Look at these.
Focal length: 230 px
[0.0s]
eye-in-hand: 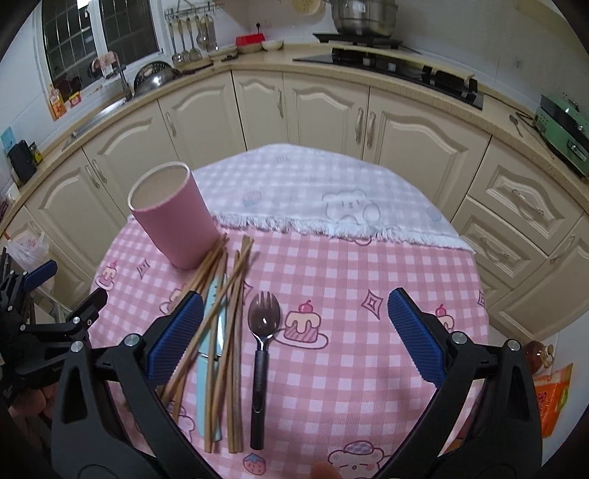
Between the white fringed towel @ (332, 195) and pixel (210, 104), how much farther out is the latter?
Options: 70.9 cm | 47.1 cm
70.9 cm
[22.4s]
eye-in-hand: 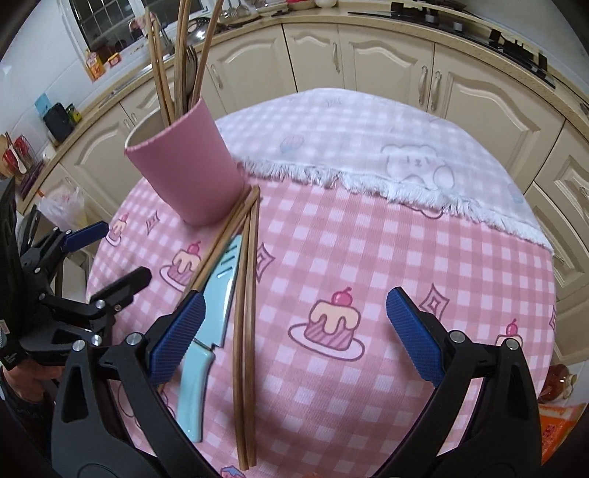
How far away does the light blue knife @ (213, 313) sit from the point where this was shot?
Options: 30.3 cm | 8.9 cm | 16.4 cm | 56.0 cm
16.4 cm
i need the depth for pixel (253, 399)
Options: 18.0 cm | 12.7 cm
12.7 cm
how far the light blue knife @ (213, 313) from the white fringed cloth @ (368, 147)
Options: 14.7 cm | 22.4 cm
22.4 cm
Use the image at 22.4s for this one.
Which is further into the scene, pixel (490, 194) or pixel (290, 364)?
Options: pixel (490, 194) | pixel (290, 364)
pixel (490, 194)
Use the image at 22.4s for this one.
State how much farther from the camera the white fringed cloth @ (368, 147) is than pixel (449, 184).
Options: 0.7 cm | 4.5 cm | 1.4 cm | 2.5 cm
4.5 cm
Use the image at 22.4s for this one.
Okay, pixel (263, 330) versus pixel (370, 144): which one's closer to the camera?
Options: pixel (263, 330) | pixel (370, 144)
pixel (263, 330)
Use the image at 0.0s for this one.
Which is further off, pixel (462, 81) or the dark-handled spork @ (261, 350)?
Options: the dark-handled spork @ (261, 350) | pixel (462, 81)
pixel (462, 81)
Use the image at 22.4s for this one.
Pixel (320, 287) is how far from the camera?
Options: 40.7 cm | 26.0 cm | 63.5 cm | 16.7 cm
16.7 cm
